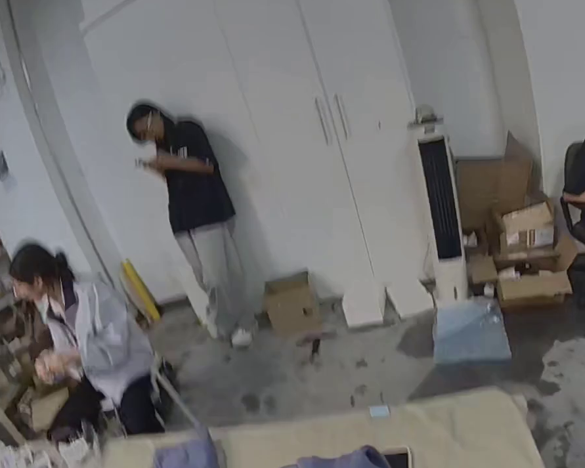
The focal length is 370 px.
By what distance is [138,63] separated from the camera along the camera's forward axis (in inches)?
85.46

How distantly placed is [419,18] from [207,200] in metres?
1.950

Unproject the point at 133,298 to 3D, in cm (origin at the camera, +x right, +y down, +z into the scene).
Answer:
(-147.6, 53.2, 324.6)

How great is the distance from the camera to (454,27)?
2342 millimetres

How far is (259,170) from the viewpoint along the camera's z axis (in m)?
2.293

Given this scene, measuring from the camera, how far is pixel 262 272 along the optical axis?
2528 millimetres

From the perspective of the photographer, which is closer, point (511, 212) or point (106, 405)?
point (106, 405)

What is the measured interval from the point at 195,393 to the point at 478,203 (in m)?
2.033

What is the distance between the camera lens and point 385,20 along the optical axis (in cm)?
185.5

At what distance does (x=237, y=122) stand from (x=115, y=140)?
125.1 centimetres

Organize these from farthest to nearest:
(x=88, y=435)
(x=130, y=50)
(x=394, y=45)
(x=130, y=50), (x=394, y=45), (x=88, y=435)

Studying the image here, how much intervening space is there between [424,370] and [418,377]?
5.6 cm

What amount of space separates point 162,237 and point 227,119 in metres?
0.971

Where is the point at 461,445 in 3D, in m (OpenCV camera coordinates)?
(0.378, 0.461, 0.680)

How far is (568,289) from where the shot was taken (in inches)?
59.76

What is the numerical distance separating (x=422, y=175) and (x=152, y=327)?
254.9 centimetres

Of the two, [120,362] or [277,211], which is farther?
[277,211]

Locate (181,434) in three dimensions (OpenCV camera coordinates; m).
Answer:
(-0.355, 0.587, 0.992)

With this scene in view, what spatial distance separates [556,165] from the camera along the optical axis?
191.1cm

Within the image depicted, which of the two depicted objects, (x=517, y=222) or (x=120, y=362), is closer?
(x=120, y=362)

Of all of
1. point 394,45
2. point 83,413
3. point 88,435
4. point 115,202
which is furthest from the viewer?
point 115,202

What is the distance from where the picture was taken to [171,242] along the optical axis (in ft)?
8.387

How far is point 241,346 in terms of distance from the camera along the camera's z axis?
7.615ft
